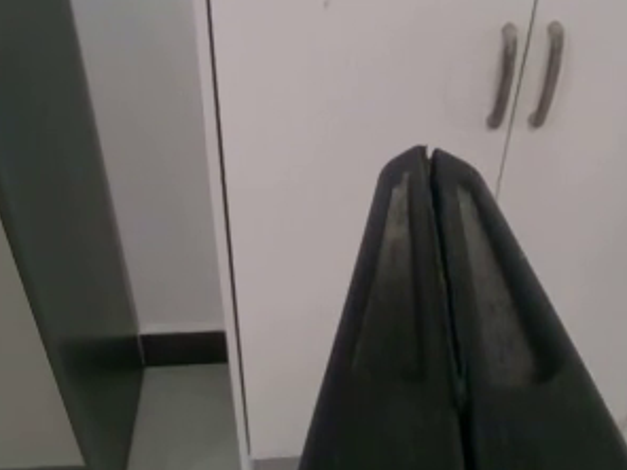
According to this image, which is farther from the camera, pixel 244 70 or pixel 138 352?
pixel 138 352

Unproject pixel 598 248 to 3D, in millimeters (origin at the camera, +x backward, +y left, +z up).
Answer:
(-793, -337, -16)

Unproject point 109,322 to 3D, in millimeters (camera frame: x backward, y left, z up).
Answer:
(-1010, 285, -123)

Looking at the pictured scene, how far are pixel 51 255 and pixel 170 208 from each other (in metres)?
0.28

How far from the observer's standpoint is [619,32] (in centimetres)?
59.5

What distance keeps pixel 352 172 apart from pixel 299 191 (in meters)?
0.05

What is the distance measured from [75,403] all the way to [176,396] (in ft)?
1.09

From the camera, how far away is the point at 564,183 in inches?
28.40

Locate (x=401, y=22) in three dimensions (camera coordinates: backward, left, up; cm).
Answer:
(-55.6, -7.3, 17.5)

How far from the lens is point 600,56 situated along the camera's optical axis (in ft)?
2.01

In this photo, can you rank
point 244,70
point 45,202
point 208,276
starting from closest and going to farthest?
point 244,70
point 45,202
point 208,276

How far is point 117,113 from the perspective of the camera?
936 millimetres

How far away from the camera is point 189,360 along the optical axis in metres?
1.22

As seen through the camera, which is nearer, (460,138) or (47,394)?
(460,138)

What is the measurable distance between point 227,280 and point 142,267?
44.0cm

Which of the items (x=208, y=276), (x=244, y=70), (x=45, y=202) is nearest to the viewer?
(x=244, y=70)

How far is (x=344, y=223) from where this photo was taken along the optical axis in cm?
69.1

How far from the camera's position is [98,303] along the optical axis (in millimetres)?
950

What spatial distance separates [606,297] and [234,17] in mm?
588

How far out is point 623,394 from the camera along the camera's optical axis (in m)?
0.97

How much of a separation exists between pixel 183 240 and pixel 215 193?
18.01 inches

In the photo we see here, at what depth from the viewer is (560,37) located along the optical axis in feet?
1.93

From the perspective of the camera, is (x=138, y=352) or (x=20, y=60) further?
(x=138, y=352)
